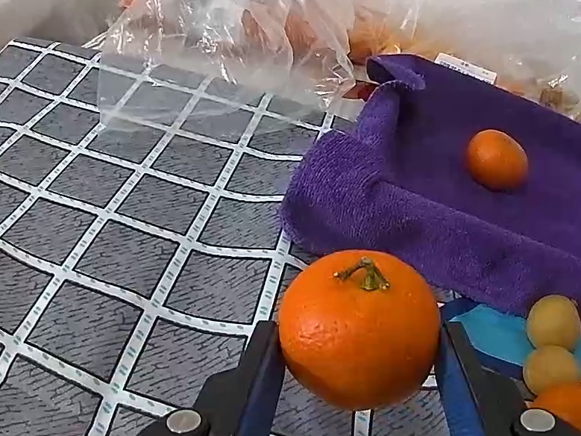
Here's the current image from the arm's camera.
Query: Am I right that the large orange near column 359, row 330 is wider than 0.02 metres?
A: No B: Yes
Result: B
Query: Work out how far the large orange near column 359, row 330 is from the camera's viewpoint.
A: 0.208 metres B: 0.100 metres C: 0.432 metres D: 0.901 metres
Result: B
Query: How far into the scene is the purple towel near column 553, row 222, counting from the camera?
A: 0.193 metres B: 0.279 metres
Result: B
